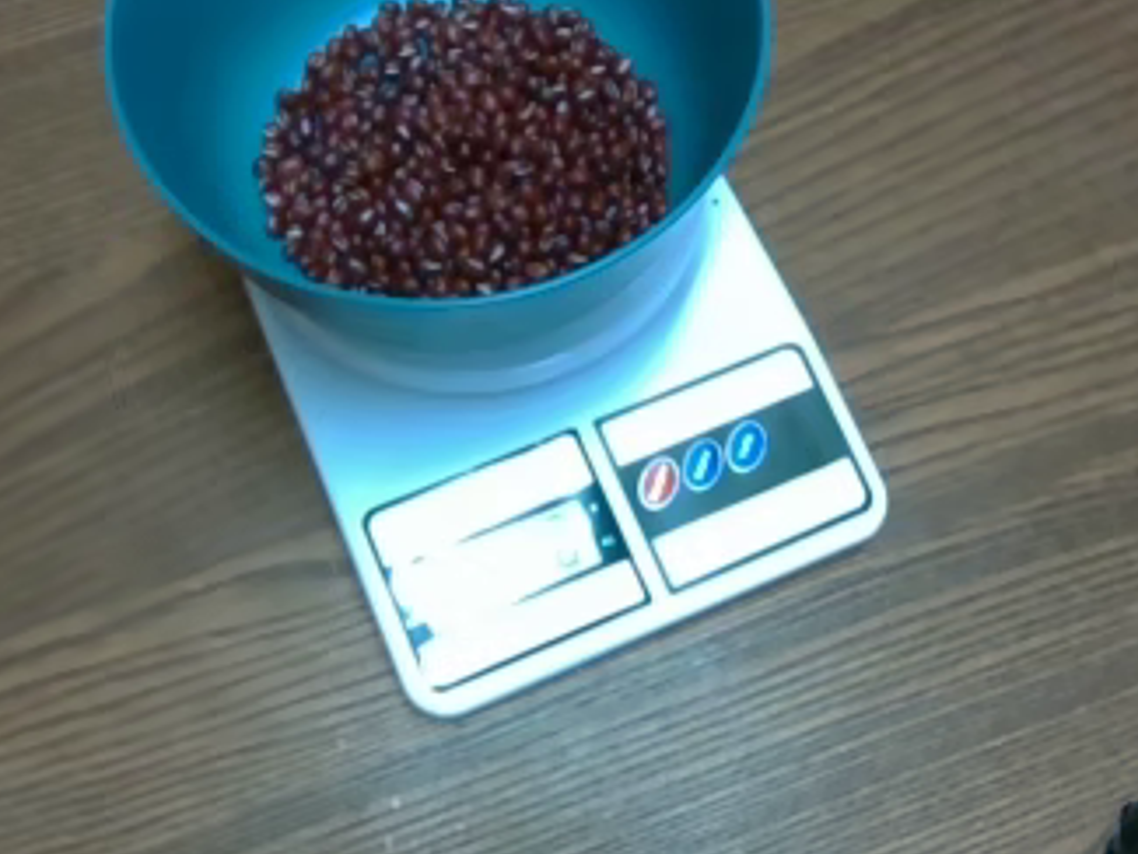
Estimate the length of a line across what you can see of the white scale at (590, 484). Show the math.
Real size: about 15.2 cm
Opposite edges: (332, 512), (804, 323)
Size in the image = sqrt((804 - 332)^2 + (512 - 323)^2) = 508 px
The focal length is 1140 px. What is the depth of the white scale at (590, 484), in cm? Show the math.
Distance from the camera = focal length * real size / size in the image = 1140 * 15.2 / 508 = 34.1 cm
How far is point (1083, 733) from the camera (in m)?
0.330
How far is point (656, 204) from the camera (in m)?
0.328
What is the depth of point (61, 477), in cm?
35.0
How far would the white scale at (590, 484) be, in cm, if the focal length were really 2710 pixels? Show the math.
Distance from the camera = focal length * real size / size in the image = 2710 * 15.2 / 508 = 81.1 cm
